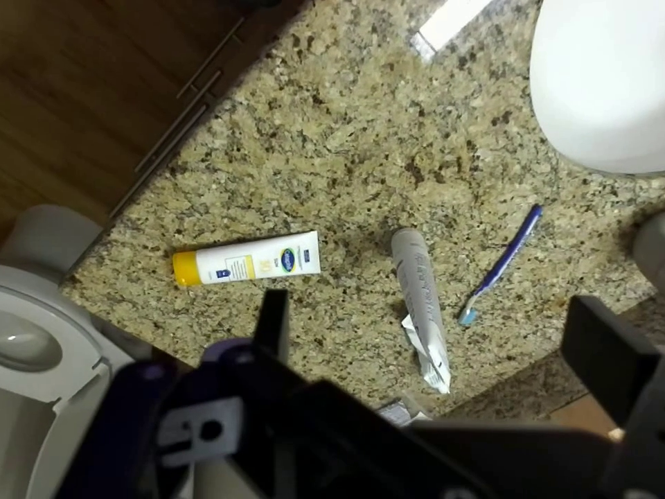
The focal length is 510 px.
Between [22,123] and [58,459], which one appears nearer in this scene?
[58,459]

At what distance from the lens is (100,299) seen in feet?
2.048

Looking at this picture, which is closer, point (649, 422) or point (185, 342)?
point (649, 422)

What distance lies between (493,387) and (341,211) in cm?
38.8

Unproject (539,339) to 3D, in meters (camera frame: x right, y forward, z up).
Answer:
(0.285, 0.698, -0.125)

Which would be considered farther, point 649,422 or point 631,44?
point 631,44

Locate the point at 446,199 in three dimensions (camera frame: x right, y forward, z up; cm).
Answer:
(12.5, 55.5, 5.4)

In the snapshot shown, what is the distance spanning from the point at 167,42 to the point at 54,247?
2.152 ft

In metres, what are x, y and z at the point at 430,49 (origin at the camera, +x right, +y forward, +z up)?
(0.089, 0.460, 0.181)

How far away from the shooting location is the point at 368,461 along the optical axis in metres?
0.077

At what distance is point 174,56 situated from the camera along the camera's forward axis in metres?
1.325

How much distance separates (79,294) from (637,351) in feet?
2.050

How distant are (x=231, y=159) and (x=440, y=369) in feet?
0.944

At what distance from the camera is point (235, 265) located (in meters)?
0.570

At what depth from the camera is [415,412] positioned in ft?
2.572

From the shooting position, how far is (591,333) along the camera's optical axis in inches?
5.64

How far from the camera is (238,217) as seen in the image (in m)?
0.560

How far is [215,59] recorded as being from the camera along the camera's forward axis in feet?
4.302

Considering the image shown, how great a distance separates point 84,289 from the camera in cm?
61.4

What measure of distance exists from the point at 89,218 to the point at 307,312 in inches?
48.18

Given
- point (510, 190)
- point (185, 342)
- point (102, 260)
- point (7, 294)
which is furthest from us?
point (7, 294)

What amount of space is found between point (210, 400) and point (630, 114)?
56.0 centimetres

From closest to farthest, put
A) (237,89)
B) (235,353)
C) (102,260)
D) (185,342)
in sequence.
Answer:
(235,353), (237,89), (102,260), (185,342)
